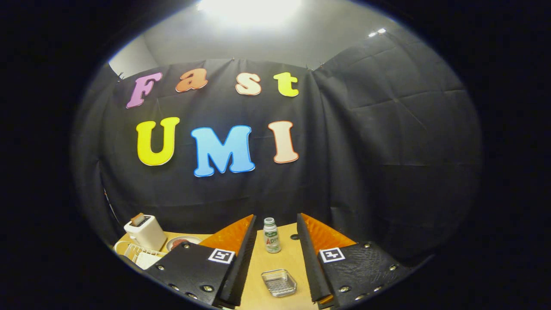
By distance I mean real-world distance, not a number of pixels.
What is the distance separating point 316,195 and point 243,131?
68.2 cm

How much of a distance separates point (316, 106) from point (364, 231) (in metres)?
1.045

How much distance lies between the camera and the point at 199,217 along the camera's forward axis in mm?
649

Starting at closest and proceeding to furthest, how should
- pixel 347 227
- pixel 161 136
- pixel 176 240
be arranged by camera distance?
1. pixel 176 240
2. pixel 161 136
3. pixel 347 227

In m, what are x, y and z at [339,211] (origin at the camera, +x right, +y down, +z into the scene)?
(0.411, 0.393, 0.837)

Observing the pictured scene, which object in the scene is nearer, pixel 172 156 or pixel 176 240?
pixel 176 240

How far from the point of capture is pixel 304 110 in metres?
0.959

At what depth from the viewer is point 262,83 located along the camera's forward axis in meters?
0.858

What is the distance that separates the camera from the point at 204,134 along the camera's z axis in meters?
0.697

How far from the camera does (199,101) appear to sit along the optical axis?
68.1cm

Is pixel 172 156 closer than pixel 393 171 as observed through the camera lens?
No

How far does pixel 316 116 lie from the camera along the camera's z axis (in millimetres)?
959

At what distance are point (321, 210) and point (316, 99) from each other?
3.135ft

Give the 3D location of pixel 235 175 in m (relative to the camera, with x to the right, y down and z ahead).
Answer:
(-0.246, 0.095, 0.760)

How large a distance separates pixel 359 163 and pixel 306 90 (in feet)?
2.477

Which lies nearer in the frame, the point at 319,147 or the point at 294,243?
the point at 294,243

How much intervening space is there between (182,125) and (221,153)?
30.9 centimetres

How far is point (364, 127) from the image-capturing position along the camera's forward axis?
0.669 metres

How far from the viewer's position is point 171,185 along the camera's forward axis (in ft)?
1.970

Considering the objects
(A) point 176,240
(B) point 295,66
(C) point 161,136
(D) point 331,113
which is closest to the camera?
(A) point 176,240

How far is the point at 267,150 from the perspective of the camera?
0.846 metres

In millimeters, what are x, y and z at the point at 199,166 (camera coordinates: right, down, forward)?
(-431, 36, 679)

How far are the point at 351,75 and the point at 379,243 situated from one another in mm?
1208
